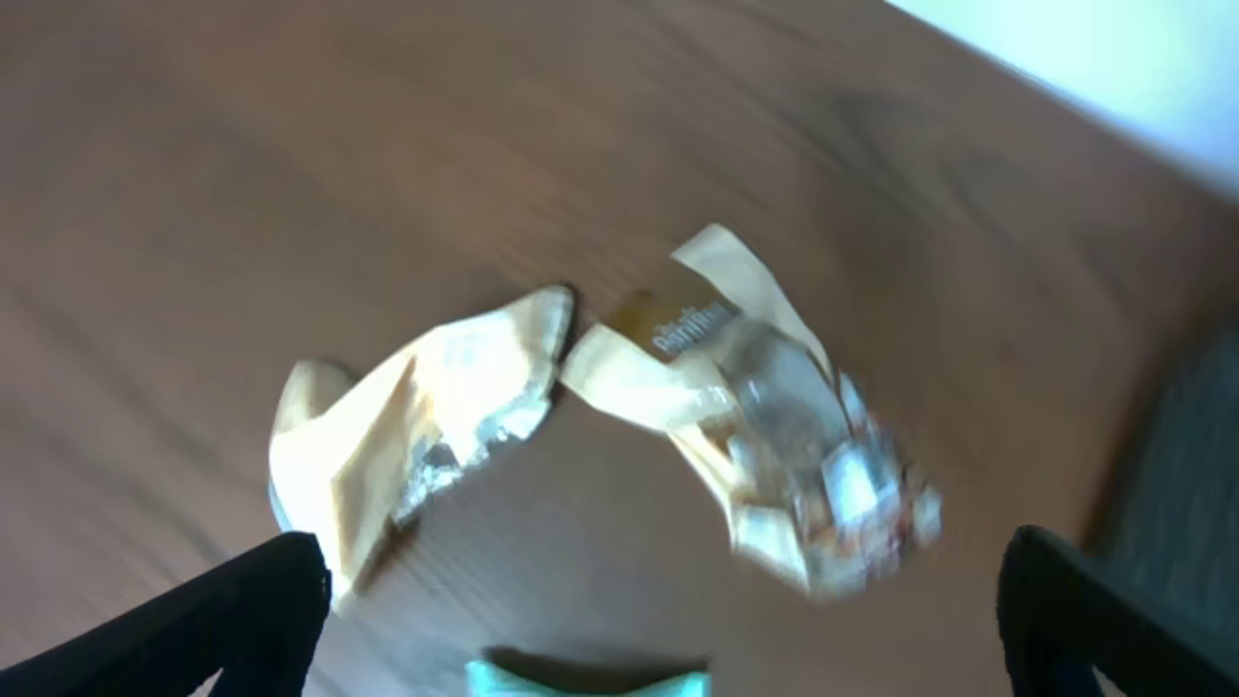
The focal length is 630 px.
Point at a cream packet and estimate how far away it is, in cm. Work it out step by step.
Pixel: (703, 364)
Endpoints: (633, 294), (899, 559)
Span in the image = sqrt((899 - 633)^2 + (559 - 294)^2) = 375 px
Real span ≈ 22.2 cm
Distance from the camera = focal length * real span / span in the image = 630 * 22.2 / 375 = 37.3 cm
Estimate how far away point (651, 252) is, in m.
0.426
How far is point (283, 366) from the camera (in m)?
0.402
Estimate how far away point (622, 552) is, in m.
0.375
